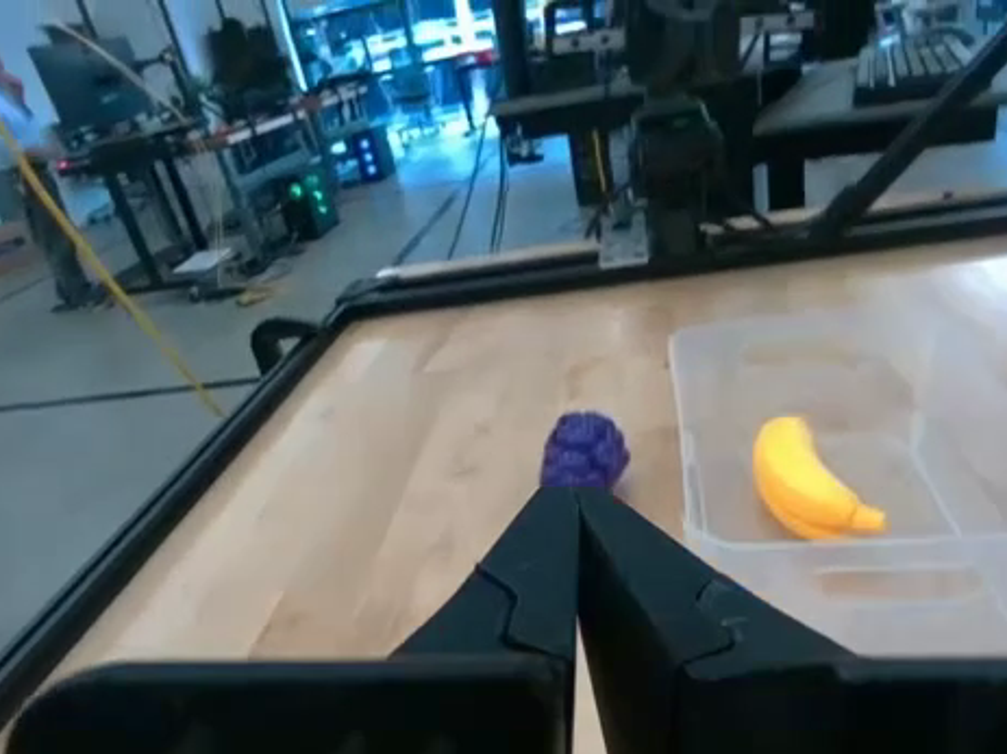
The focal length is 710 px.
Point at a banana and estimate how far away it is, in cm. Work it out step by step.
Pixel: (816, 507)
Opposite edges: (777, 519), (829, 473)
Apparent span = sqrt((829 - 777)^2 + (519 - 473)^2) = 69 px
Actual span: about 3.3 cm
Depth = focal length * actual span / apparent span = 710 * 3.3 / 69 = 34.0 cm
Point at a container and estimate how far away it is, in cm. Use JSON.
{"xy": [947, 587], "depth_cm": 30.4}
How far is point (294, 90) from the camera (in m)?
4.45
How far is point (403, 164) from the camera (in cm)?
503.6
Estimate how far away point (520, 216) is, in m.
3.58
